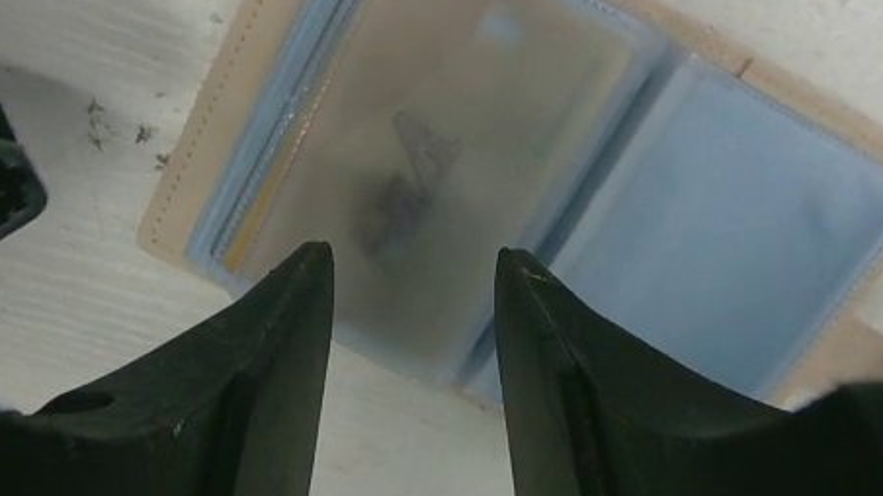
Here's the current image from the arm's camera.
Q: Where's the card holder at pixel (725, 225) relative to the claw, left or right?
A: right
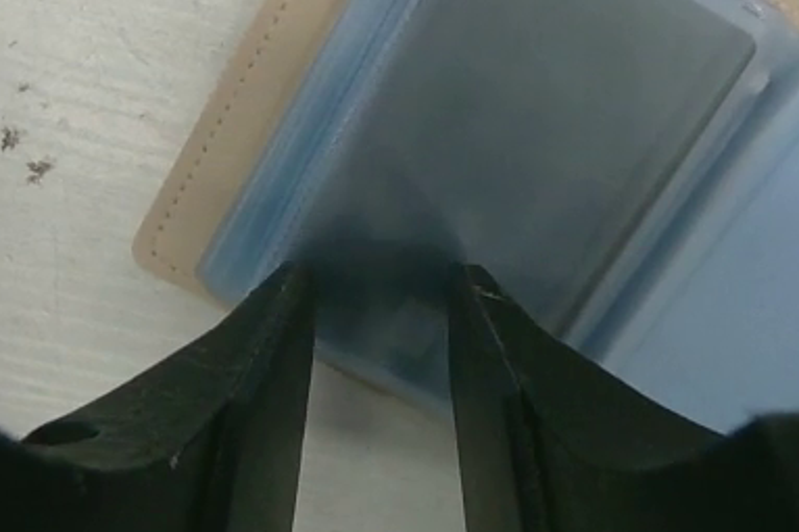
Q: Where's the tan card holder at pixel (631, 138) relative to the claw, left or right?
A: right
